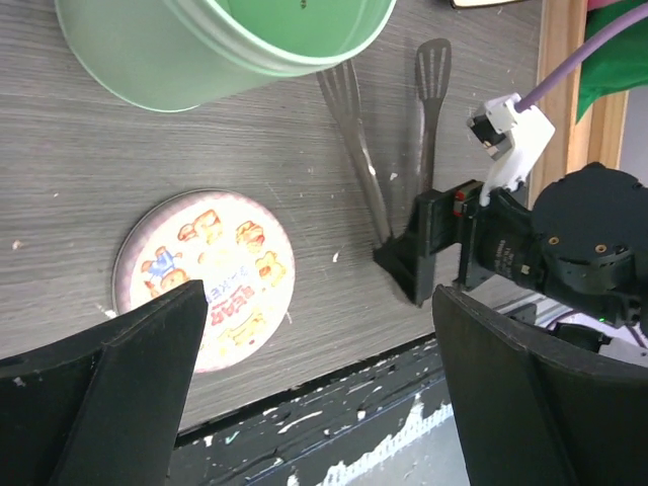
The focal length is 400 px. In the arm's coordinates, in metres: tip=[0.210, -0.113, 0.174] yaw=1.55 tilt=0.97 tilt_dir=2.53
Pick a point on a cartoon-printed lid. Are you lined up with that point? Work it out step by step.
Cartoon-printed lid: at (215, 237)
Spot straight below the gripper: (179, 247)
Offset right in the picture ≈ 0.025 m
Offset up in the picture ≈ 0.005 m
Picture right, in the arm's axes = (cos(yaw), sin(yaw)) = (cos(1.55), sin(1.55)) = (0.021, 1.000)
Picture up, in the arm's axes = (-sin(yaw), cos(yaw)) = (-1.000, 0.021)
Move = offset right × picture right + offset up × picture up = 0.025 × (0.021, 1.000) + 0.005 × (-1.000, 0.021) = (-0.004, 0.025) m
New position = tip + move = (0.210, -0.113) + (-0.004, 0.025) = (0.206, -0.088) m
Distance to move = √((-0.004)² + 0.025²) = 0.025 m
Lined up (within 0.02 m)? 0.025 ≥ 0.02, so no
